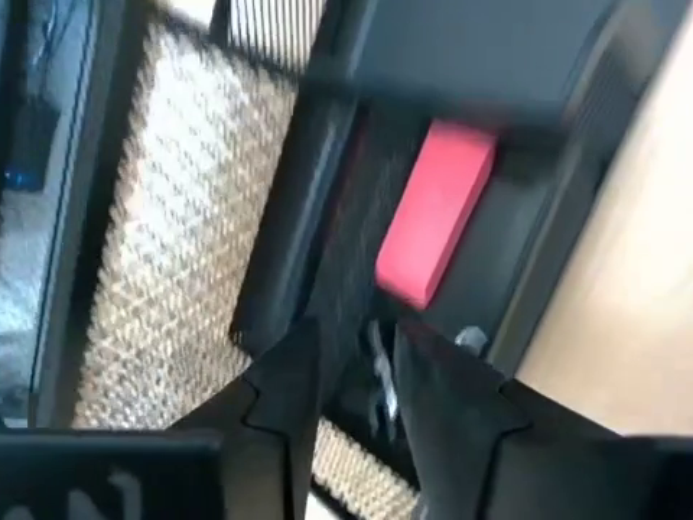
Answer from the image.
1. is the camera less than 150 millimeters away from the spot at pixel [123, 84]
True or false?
false
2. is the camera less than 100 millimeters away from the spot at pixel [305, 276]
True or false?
false
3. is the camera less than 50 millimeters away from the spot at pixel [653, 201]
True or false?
false
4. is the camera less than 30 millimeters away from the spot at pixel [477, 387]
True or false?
false
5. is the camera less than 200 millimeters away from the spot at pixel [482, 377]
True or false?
true
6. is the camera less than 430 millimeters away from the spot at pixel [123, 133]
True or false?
true
